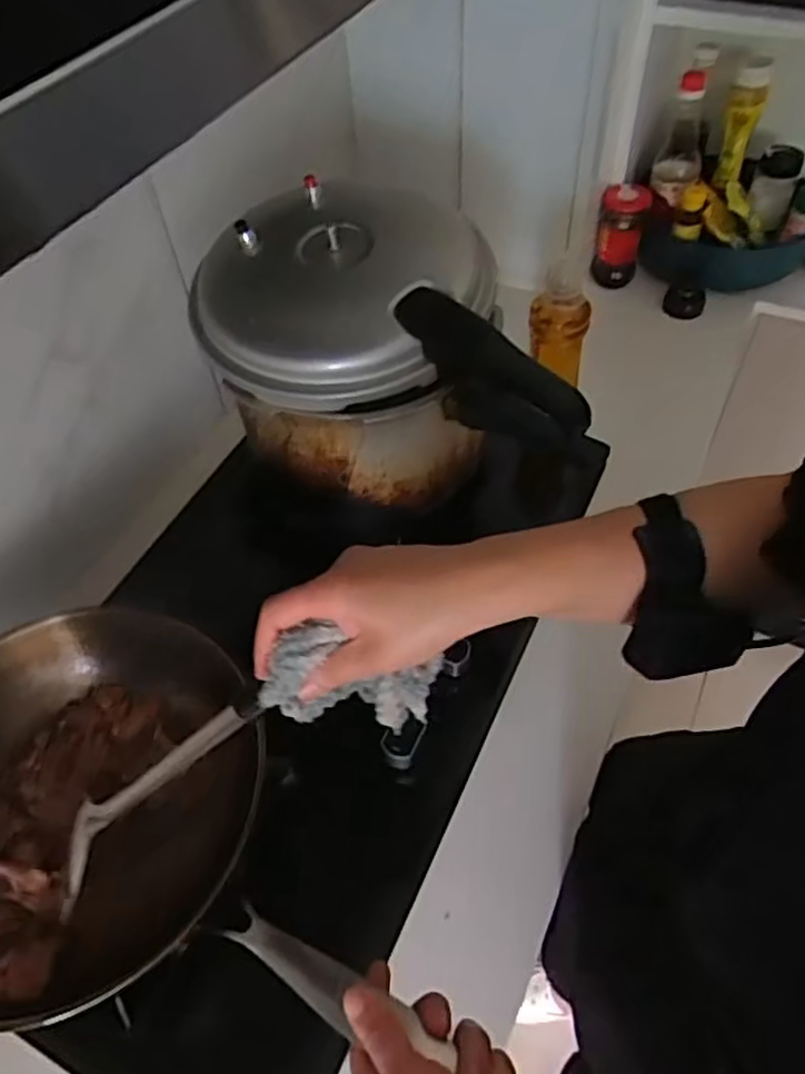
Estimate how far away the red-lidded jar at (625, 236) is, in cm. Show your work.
Edge pixels: (630, 184), (609, 289)
Real span ≈ 16.7 cm
Span in the image = √((630 - 609)² + (289 - 184)²) = 107 px
Focal length ≈ 740 px
Distance from the camera = focal length × real span / span in the image = 740 × 16.7 / 107 = 115.5 cm
